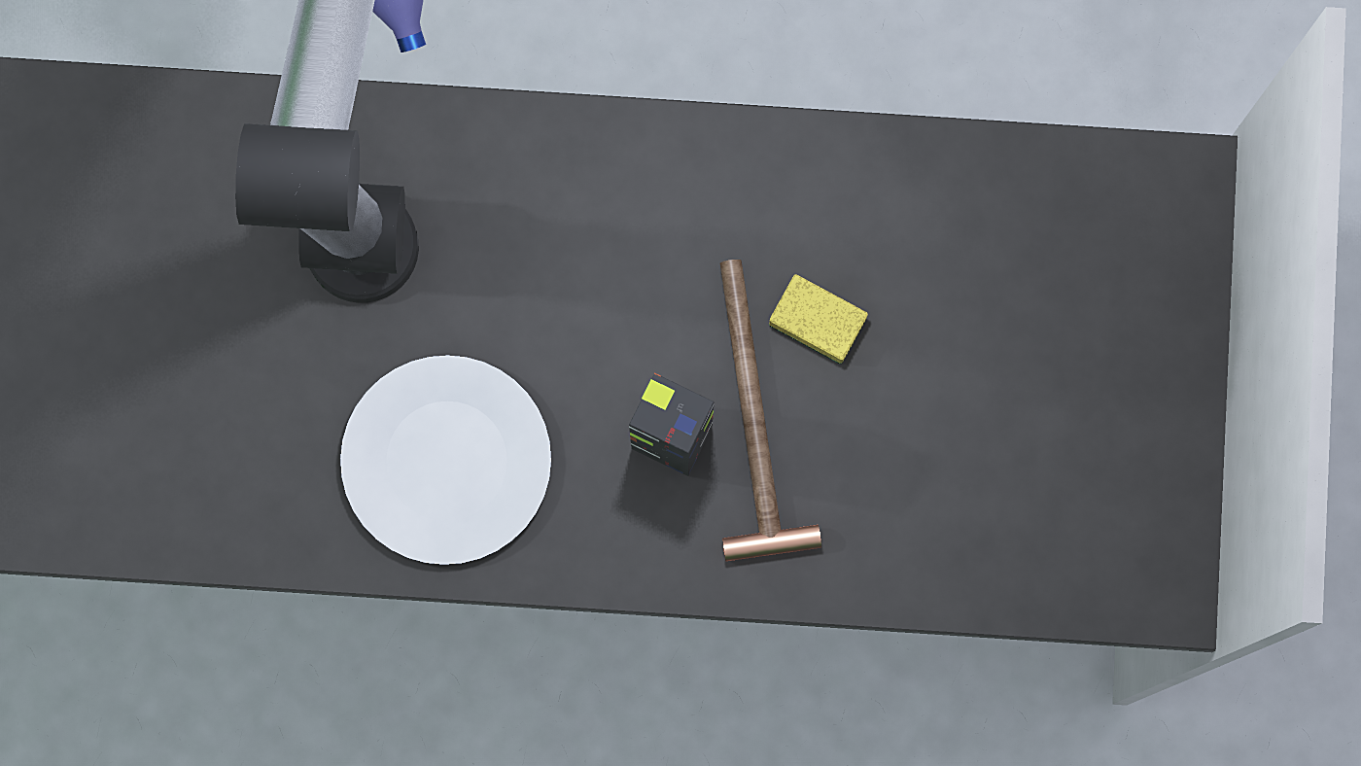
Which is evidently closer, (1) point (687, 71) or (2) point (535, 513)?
(2) point (535, 513)

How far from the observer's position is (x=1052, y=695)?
4.882 m

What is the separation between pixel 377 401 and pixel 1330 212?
113.4cm

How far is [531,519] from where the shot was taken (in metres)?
3.970

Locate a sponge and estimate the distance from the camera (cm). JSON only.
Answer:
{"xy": [818, 319], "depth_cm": 396.6}

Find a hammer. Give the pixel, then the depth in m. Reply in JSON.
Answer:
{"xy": [756, 436], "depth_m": 3.958}

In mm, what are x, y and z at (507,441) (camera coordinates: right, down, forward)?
(-197, 67, 3977)

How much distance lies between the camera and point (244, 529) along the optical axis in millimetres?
3968

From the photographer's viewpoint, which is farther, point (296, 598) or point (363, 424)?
point (296, 598)

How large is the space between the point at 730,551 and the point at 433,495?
0.346 meters

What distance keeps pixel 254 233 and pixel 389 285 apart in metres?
0.177

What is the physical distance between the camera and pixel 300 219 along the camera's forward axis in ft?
10.944

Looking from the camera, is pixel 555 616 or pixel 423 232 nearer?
pixel 423 232

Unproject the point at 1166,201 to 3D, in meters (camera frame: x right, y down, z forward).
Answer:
(0.562, -0.210, 4.024)

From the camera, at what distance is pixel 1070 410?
13.085ft

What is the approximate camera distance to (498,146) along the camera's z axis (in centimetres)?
403.3

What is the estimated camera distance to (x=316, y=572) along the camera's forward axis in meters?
3.961

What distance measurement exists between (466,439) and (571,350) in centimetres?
15.9

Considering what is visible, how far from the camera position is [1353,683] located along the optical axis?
16.028 ft
